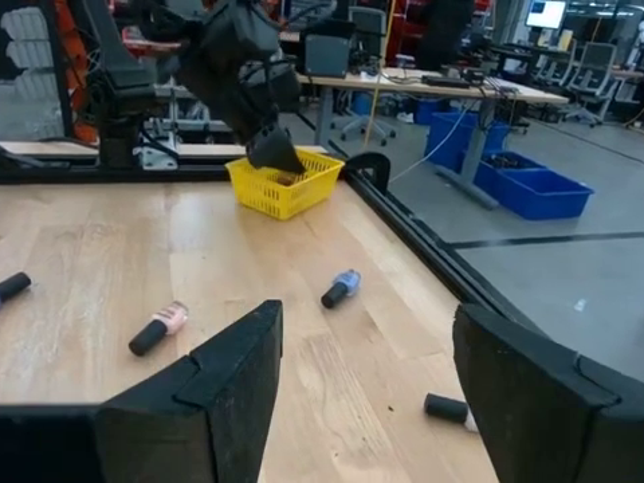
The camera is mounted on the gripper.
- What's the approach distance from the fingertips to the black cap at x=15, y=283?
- The black cap at x=15, y=283 is 25.8 cm ahead.
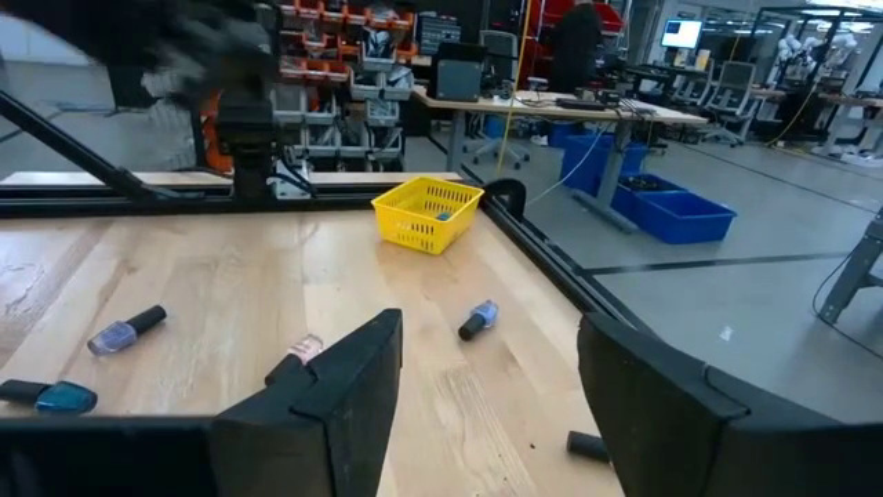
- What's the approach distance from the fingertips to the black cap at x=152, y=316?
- The black cap at x=152, y=316 is 25.9 cm ahead.
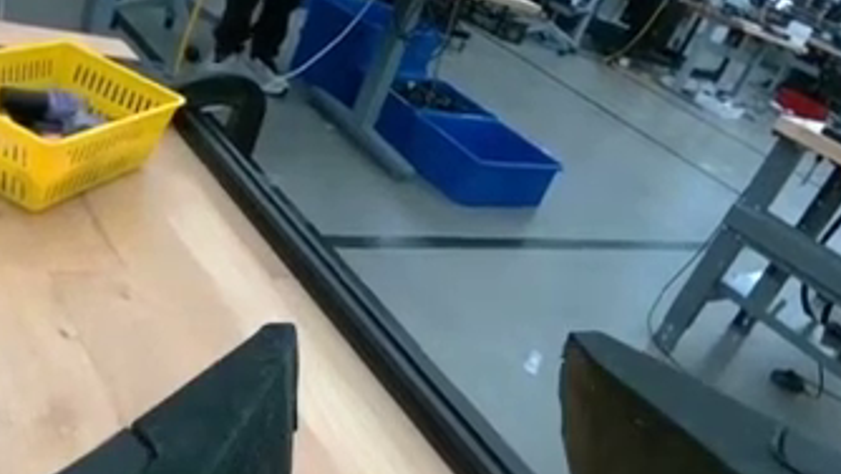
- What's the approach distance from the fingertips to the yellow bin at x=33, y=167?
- The yellow bin at x=33, y=167 is 36.2 cm ahead.
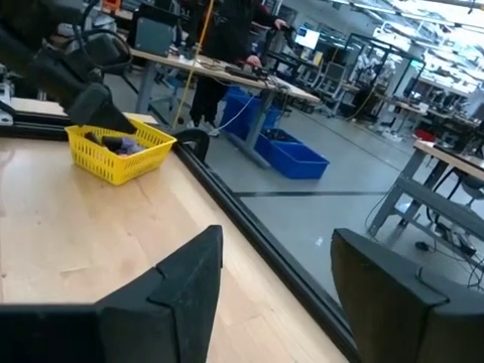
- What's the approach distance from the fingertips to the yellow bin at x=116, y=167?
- The yellow bin at x=116, y=167 is 35.9 cm ahead.
